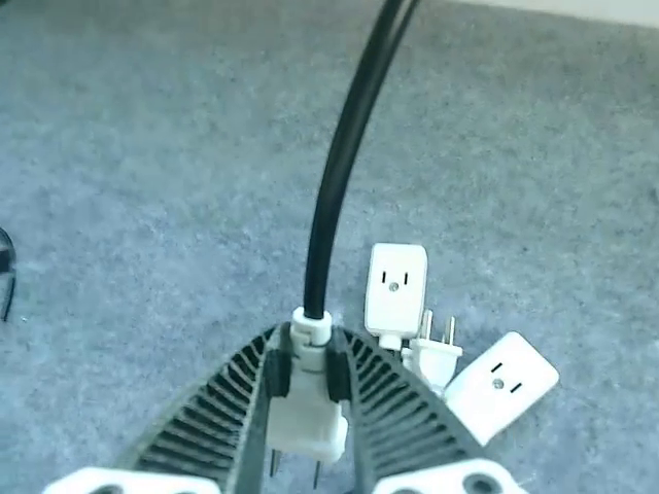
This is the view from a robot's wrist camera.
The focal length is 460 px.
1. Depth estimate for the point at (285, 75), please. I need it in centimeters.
The depth is 38 cm.
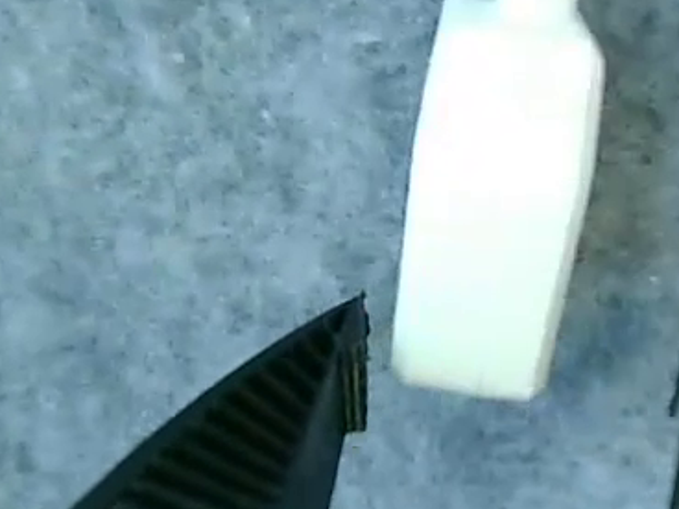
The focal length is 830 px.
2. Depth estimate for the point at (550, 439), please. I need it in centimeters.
The depth is 15 cm.
